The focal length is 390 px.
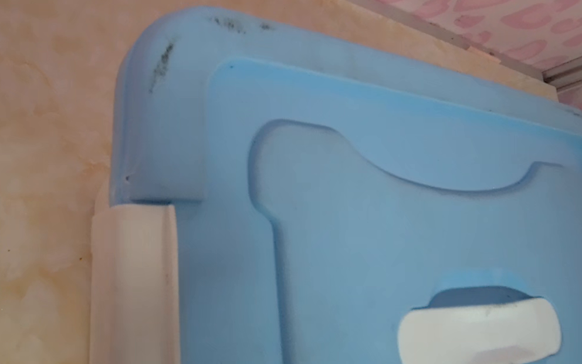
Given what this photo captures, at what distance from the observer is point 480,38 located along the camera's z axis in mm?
693

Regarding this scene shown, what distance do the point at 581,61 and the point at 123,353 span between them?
0.878 metres

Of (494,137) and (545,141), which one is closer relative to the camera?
(494,137)

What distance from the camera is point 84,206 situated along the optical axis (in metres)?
0.259

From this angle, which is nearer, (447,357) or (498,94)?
(447,357)

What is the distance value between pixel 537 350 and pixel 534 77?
66.7cm

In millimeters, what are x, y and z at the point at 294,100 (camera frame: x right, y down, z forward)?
(0, -31, 163)

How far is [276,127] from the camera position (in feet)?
0.505

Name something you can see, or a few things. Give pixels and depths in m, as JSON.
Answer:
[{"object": "white side latch", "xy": [131, 334], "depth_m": 0.100}]

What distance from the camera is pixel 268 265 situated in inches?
5.48

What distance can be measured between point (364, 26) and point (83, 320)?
1.428ft

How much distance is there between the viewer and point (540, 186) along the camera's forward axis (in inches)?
10.46

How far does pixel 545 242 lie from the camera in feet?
0.835

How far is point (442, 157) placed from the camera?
8.49 inches

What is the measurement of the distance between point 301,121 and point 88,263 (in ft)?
0.615

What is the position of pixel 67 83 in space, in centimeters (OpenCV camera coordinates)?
(-16.9, -7.0, 26.7)

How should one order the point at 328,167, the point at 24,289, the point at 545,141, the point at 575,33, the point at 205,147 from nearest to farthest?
the point at 205,147
the point at 328,167
the point at 24,289
the point at 545,141
the point at 575,33

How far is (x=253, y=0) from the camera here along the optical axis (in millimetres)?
406
